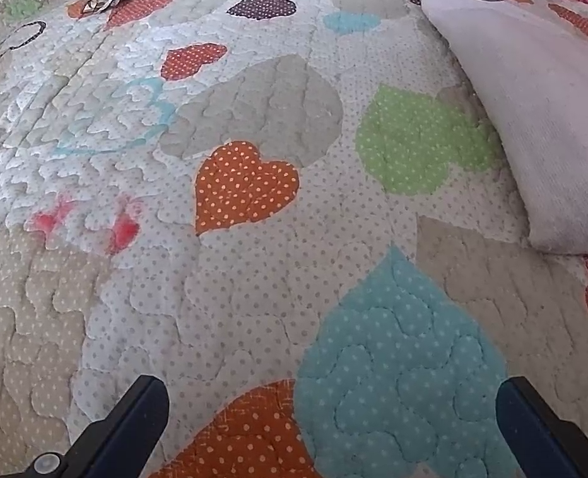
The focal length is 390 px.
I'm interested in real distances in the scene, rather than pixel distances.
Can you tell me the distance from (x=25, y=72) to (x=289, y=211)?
36.7 centimetres

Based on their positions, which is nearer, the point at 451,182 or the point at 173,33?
the point at 451,182

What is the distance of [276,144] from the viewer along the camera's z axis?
8.48 inches

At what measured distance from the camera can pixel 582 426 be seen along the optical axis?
0.106 meters

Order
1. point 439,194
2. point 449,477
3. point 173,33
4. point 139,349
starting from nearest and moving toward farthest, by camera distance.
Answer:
point 449,477 < point 139,349 < point 439,194 < point 173,33

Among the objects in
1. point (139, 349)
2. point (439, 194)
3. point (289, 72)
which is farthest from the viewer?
point (289, 72)

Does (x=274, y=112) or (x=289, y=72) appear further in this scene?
(x=289, y=72)

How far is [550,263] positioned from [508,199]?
0.041 meters

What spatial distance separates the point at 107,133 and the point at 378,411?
0.240m

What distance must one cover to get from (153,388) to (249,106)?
189 millimetres

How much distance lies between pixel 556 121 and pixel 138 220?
0.686 ft

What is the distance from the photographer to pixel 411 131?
210 mm

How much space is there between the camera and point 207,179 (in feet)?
0.657

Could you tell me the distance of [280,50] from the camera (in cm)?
28.9

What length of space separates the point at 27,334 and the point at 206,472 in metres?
0.107

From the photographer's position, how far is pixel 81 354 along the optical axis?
0.467 ft

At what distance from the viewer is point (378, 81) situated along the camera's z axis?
0.806ft

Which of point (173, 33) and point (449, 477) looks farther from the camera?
point (173, 33)

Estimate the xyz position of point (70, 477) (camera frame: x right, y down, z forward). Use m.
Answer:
(-0.048, 0.047, 0.060)

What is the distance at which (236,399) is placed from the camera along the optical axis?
130 mm

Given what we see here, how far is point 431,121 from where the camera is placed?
215mm

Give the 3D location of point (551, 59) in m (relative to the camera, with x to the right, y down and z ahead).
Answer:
(0.140, -0.105, 0.166)

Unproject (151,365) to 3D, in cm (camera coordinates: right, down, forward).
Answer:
(-5.7, 4.8, 14.0)
